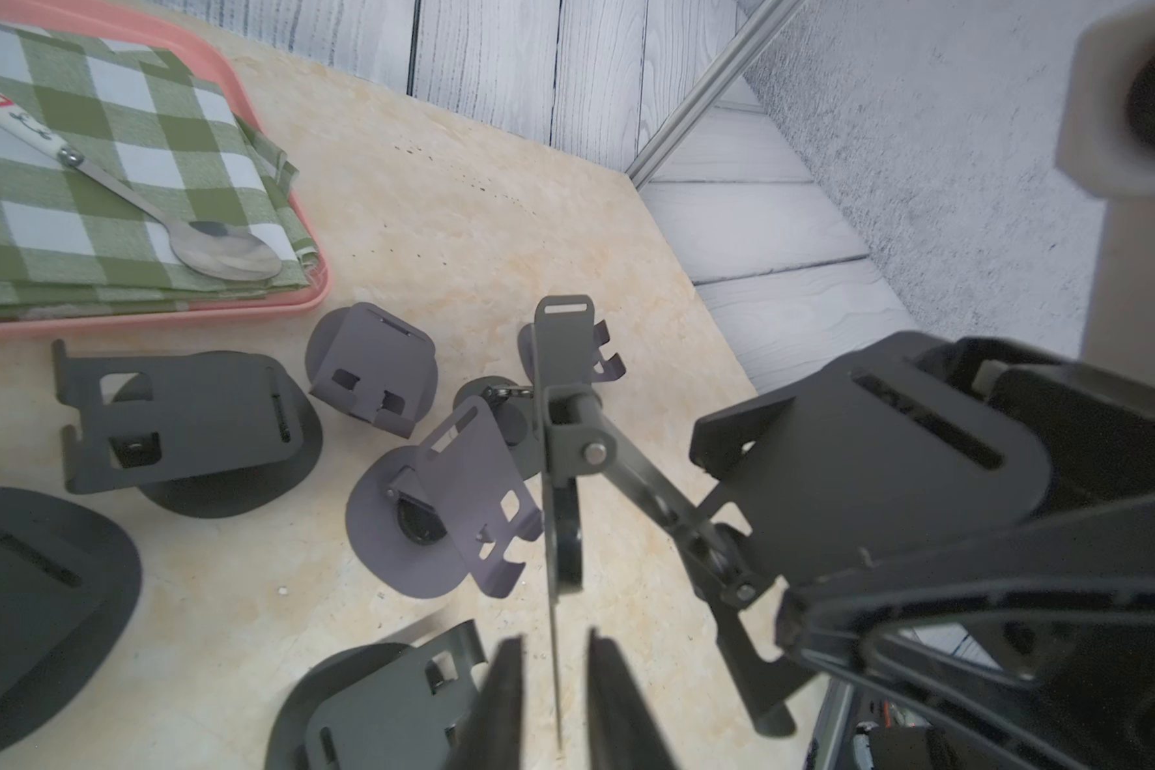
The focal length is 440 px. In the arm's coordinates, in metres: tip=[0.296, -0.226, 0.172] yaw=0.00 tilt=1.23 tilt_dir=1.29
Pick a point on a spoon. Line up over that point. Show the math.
Spoon: at (214, 247)
Going straight down, the gripper lands at: (340, 706)
Offset right in the picture ≈ -0.121 m
Offset up in the picture ≈ 0.187 m
Picture right, in the arm's axes = (cos(yaw), sin(yaw)) = (cos(0.00), sin(0.00)) = (1.000, 0.000)
Picture up, in the arm's axes = (-sin(yaw), cos(yaw)) = (0.000, 1.000)
Move = offset right × picture right + offset up × picture up = -0.121 × (1.000, 0.000) + 0.187 × (0.000, 1.000) = (-0.121, 0.187) m
Goal = tip + move = (0.296, -0.226) + (-0.121, 0.187) = (0.175, -0.039) m
Length of the move = √((-0.121)² + 0.187²) = 0.223 m
Lined up before moving (within 0.02 m)? 0.223 ≥ 0.02, so no
